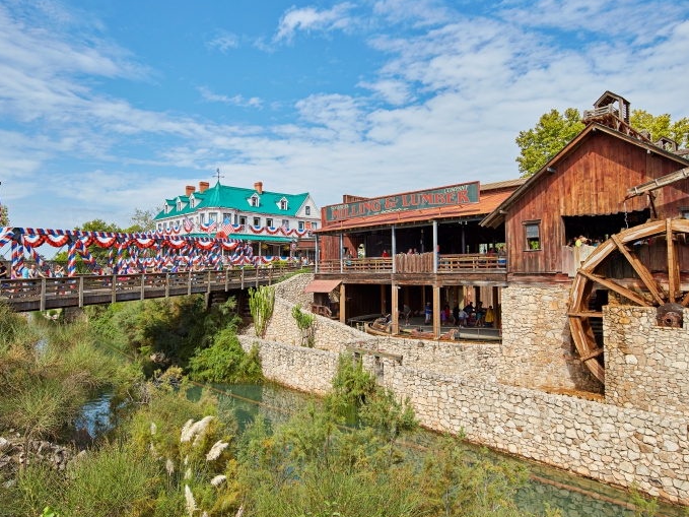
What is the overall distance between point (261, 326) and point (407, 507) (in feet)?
56.0

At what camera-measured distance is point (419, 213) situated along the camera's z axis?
19.2 meters

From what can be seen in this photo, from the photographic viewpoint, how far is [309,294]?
2501cm

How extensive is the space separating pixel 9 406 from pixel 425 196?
15576 millimetres

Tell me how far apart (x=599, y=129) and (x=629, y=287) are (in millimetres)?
4738

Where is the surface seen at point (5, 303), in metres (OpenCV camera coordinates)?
(-9.76, 1.28, 12.81)

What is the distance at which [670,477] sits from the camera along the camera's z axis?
31.1 feet

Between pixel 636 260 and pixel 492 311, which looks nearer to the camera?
pixel 636 260

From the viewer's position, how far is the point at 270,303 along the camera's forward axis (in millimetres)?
22163

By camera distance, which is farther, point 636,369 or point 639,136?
point 639,136

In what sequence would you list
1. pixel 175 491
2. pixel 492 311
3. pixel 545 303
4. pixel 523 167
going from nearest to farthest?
pixel 175 491 → pixel 545 303 → pixel 492 311 → pixel 523 167

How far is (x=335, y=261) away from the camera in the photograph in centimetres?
2159

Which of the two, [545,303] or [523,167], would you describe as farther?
[523,167]

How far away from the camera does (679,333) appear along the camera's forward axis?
10.5 m

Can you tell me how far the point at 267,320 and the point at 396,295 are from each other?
7266mm

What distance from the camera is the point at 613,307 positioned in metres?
11.6

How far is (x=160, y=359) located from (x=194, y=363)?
9.29ft

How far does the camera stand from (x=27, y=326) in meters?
12.1

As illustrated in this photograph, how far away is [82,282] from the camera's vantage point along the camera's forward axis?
16.0 m

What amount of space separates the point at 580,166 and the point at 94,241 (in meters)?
18.4

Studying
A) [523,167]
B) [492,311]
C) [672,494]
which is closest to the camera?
[672,494]

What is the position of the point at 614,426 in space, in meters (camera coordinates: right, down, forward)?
(6.15, 3.81, 10.31)

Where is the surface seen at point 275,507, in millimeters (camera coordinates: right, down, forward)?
(-894, 3206, 5833)
